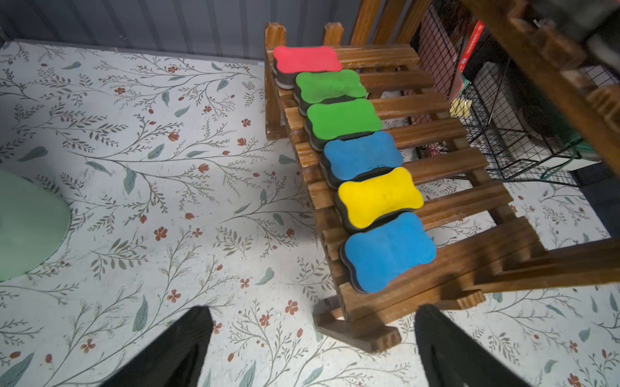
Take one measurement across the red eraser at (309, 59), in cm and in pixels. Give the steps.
True span ≈ 6.7 cm
Opposite edges: (276, 59), (337, 59)
Span in the image = 337 − 276 = 61 px
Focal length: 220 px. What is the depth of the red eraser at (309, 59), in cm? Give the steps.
Depth = focal length × true span / span in the image = 220 × 6.7 / 61 = 24.2 cm
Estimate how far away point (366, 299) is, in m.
0.16
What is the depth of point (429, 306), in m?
0.09
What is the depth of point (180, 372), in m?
0.08
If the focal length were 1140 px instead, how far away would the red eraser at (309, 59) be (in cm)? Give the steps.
Depth = focal length × true span / span in the image = 1140 × 6.7 / 61 = 125.2 cm
